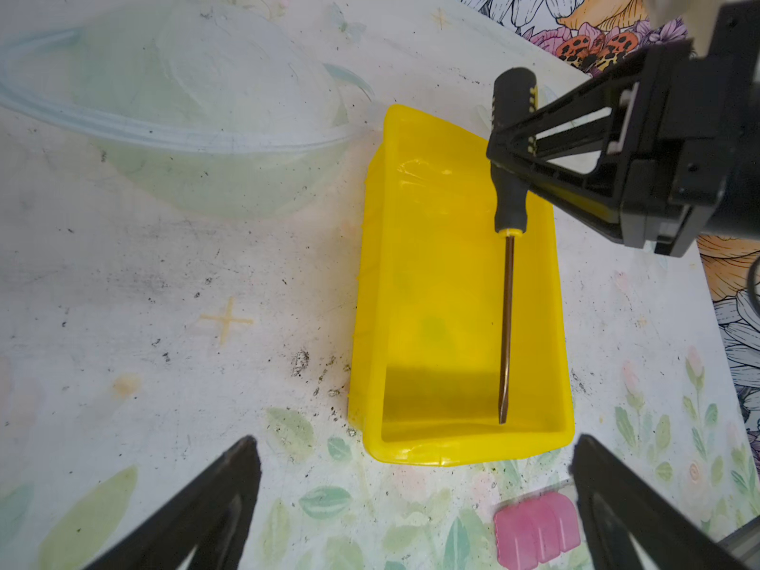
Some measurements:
Operator: For alignment with the screwdriver, how should the TCP move across and up or down in its own frame in m? Answer in a sentence.
Robot: Depth aside, aligning with the screwdriver needs a move of 0.056 m to the right and 0.099 m up.
